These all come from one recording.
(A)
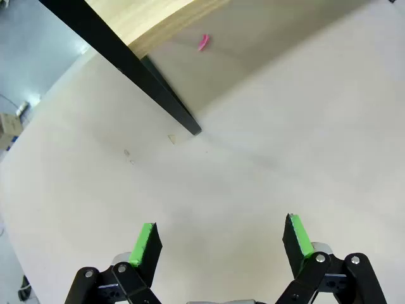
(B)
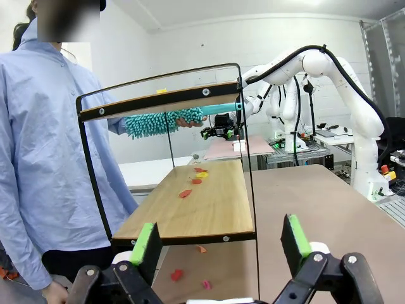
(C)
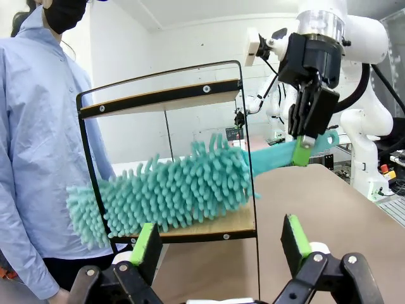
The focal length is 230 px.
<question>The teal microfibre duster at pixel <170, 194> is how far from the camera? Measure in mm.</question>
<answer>~284 millimeters.</answer>
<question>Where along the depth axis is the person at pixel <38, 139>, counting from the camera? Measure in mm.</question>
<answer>~372 millimeters.</answer>
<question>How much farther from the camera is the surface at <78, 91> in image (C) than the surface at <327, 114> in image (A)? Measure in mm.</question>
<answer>292 millimeters.</answer>
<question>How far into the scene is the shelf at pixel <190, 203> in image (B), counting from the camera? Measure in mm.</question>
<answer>~389 millimeters.</answer>
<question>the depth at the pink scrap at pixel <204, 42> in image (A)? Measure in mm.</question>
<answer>~274 millimeters.</answer>
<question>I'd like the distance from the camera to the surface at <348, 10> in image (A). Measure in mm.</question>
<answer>~241 millimeters.</answer>
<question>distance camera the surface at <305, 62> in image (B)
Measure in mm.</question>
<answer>~814 millimeters.</answer>
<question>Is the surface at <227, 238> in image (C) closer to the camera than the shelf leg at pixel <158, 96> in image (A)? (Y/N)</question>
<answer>N.</answer>
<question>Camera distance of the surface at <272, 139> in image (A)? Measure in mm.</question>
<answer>~243 millimeters.</answer>
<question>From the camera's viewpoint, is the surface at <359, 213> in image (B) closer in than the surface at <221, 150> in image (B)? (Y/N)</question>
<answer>Y.</answer>
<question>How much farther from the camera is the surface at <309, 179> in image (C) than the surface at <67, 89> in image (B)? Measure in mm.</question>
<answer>371 millimeters.</answer>
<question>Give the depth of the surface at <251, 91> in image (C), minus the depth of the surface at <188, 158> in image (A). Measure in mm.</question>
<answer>3159 millimeters.</answer>
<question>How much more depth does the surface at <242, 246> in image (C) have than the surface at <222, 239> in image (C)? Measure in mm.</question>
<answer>~220 millimeters.</answer>
